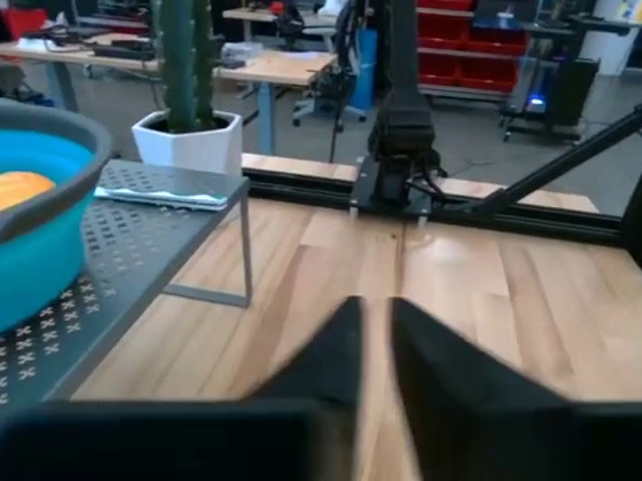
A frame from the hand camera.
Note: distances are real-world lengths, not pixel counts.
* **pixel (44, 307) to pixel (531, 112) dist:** 401.9 cm
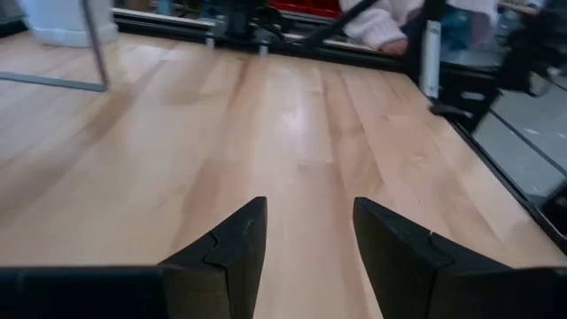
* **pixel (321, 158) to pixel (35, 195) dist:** 25.6 cm
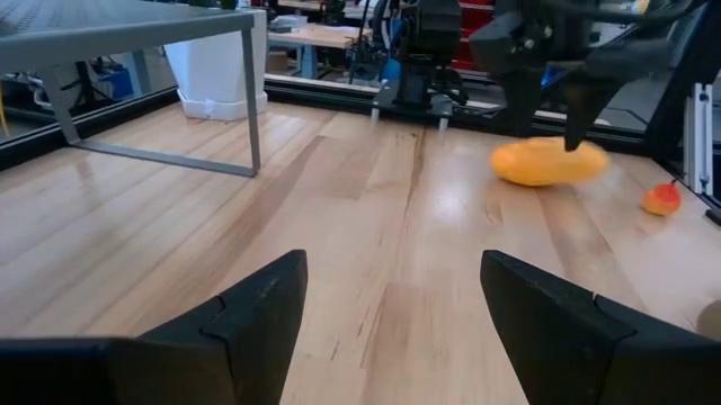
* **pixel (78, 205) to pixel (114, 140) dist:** 15.0 cm
